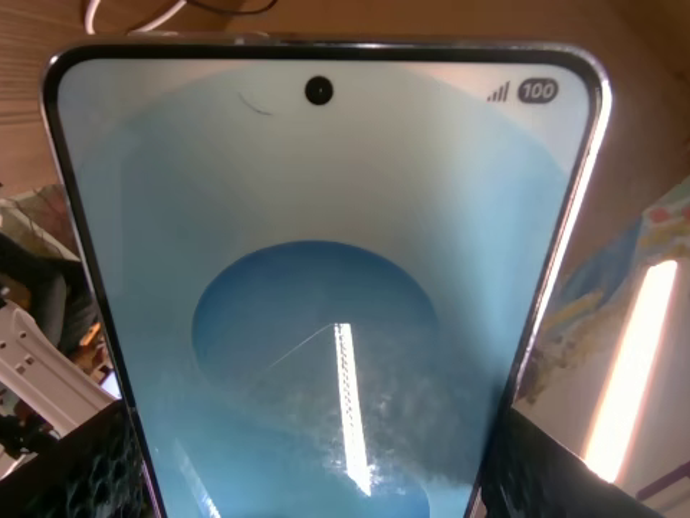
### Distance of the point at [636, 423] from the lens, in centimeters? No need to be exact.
It's 248 cm away.

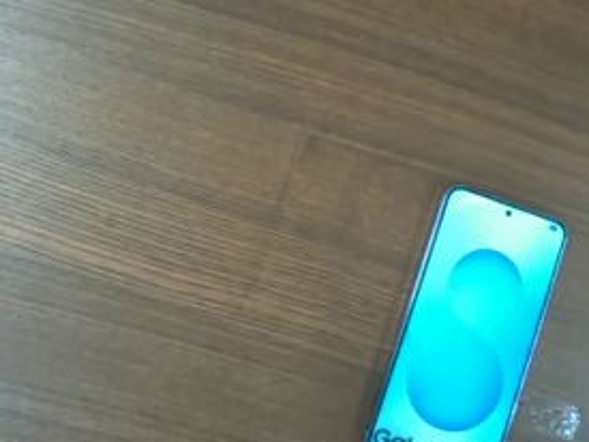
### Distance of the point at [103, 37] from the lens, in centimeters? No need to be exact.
It's 34 cm away.

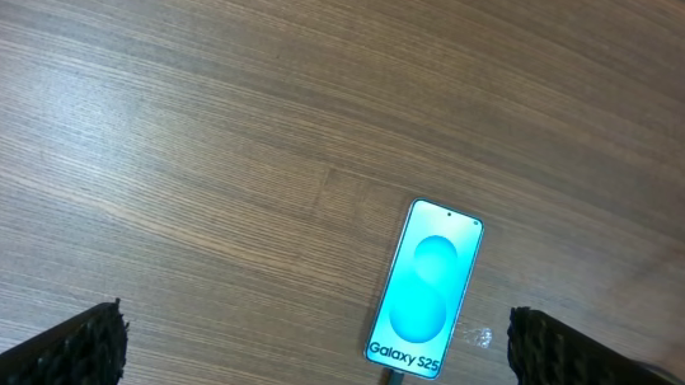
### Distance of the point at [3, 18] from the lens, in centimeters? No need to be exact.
It's 31 cm away.

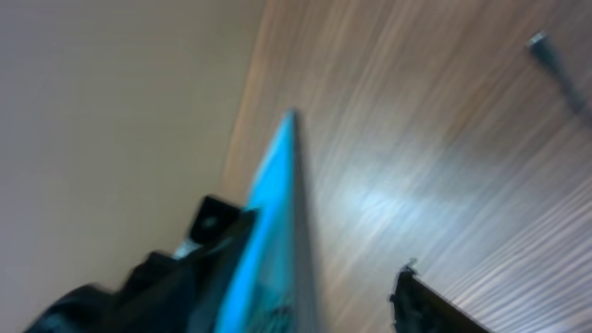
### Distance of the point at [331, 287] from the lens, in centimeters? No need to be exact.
It's 59 cm away.

